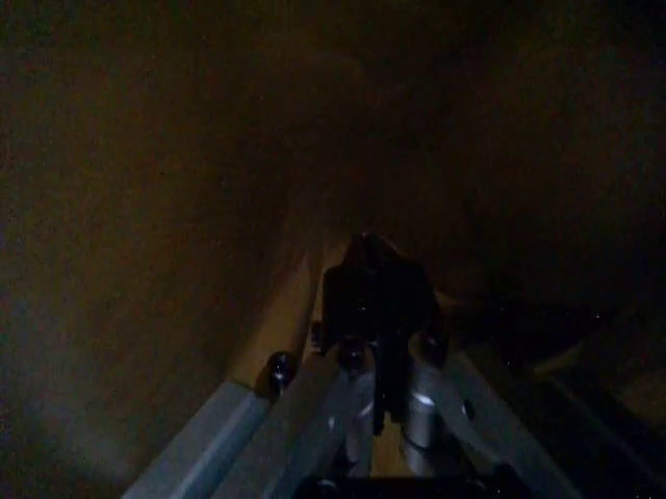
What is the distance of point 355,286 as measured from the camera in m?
0.115
